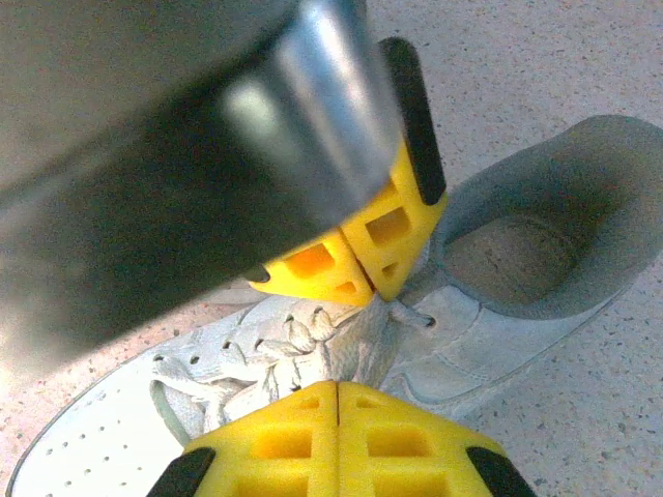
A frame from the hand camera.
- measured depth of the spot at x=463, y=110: 286 millimetres
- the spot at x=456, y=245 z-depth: 215 millimetres
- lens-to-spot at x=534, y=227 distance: 215 millimetres
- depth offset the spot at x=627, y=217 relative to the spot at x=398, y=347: 21 millimetres
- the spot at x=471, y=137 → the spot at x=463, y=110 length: 24 millimetres
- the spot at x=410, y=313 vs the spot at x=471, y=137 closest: the spot at x=410, y=313
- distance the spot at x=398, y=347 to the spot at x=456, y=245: 106 millimetres
